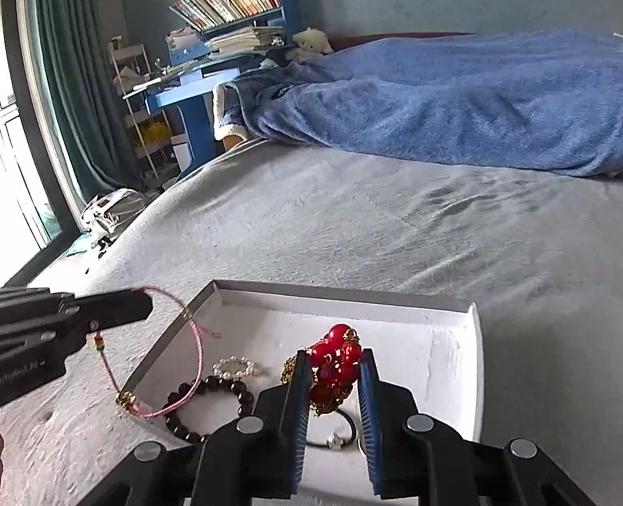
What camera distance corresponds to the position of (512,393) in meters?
0.226

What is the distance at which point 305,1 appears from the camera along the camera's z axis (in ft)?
4.422

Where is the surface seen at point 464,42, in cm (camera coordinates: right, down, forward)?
(46.7, -68.2, 82.9)

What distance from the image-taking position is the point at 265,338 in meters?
0.338

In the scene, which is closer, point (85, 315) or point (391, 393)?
point (391, 393)

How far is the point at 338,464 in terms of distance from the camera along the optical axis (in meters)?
0.209

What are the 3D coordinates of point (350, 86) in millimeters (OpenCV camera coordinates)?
(107, -488, 886)

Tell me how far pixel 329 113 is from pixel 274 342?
73.8cm

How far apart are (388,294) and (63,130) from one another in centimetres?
199.0

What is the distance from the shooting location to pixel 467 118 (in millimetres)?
702

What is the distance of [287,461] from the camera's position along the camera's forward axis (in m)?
0.062

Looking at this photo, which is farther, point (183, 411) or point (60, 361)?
point (183, 411)

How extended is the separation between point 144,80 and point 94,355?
4.960ft

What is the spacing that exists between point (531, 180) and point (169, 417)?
2.446 feet

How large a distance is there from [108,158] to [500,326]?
83.36 inches

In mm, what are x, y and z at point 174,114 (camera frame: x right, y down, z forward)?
(-906, -918, 1944)

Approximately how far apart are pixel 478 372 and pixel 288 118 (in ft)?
2.852

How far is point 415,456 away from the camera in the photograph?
62mm

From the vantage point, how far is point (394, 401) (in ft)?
0.265

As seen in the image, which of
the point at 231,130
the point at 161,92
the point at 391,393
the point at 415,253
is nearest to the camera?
the point at 391,393

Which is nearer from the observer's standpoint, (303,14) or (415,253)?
(415,253)

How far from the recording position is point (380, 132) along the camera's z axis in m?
0.819

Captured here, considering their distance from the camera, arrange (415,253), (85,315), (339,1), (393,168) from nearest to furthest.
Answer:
(85,315) → (415,253) → (393,168) → (339,1)
